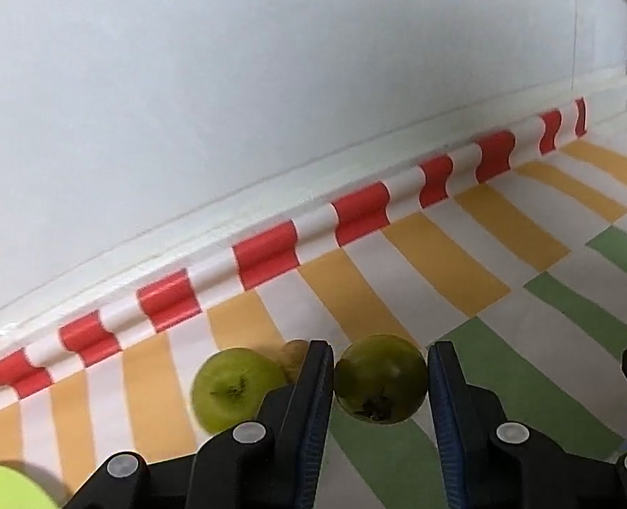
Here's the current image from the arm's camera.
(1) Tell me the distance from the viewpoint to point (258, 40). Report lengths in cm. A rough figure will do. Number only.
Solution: 24
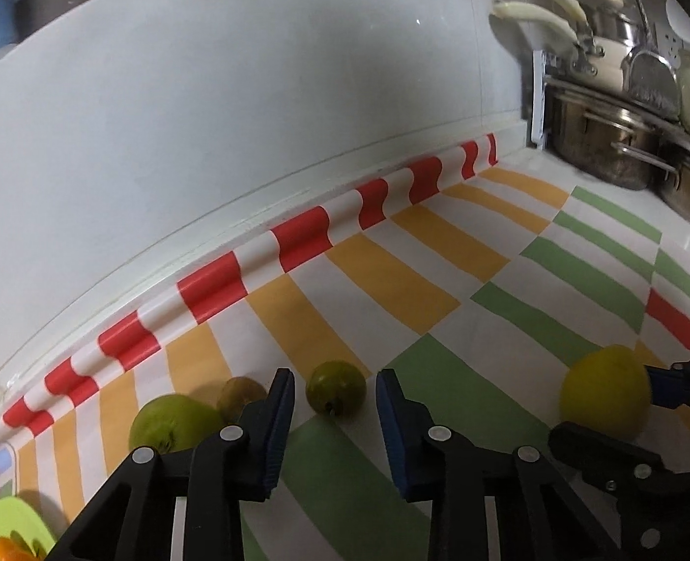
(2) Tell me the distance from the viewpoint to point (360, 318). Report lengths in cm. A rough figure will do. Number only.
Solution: 18
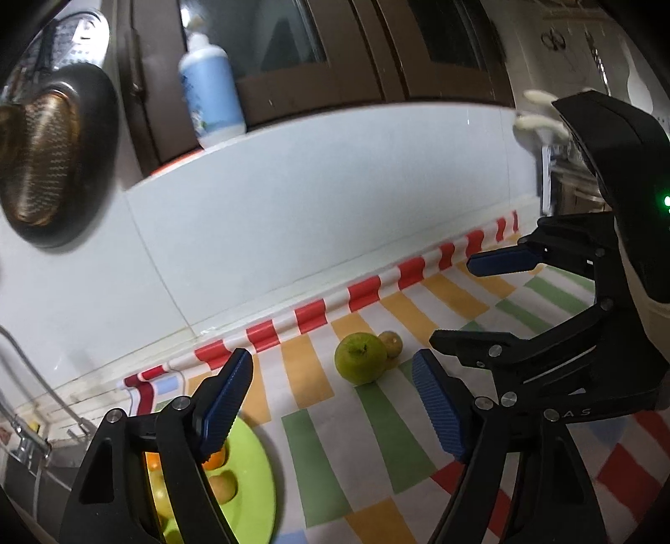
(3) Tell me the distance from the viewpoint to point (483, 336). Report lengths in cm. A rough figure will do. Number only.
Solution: 11
